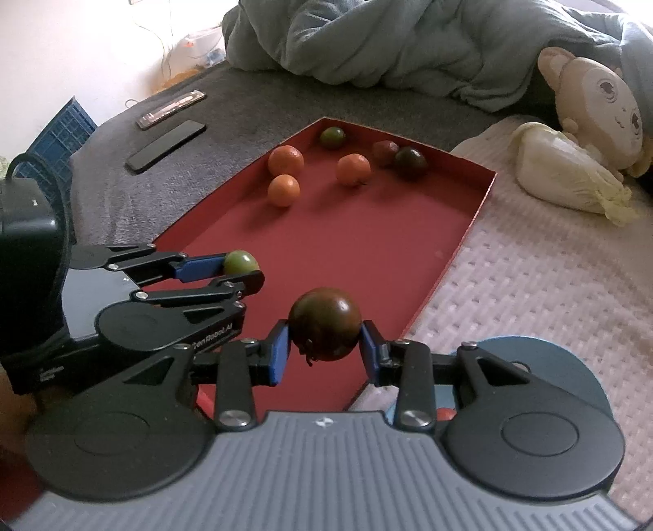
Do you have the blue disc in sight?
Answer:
Yes.
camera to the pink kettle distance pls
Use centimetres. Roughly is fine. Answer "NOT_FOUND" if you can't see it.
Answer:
NOT_FOUND
